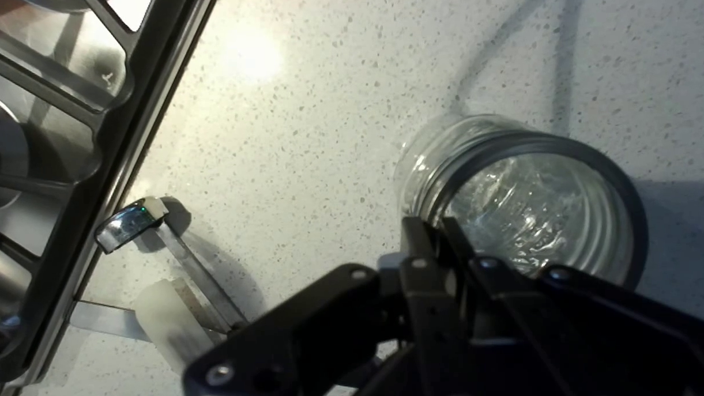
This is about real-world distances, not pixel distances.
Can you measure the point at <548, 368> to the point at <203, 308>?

13.8 inches

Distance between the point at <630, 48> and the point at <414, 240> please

10.8 inches

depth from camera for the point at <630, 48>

12.3 inches

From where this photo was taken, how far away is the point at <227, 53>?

13.1 inches

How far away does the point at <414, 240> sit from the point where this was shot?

5.8 inches

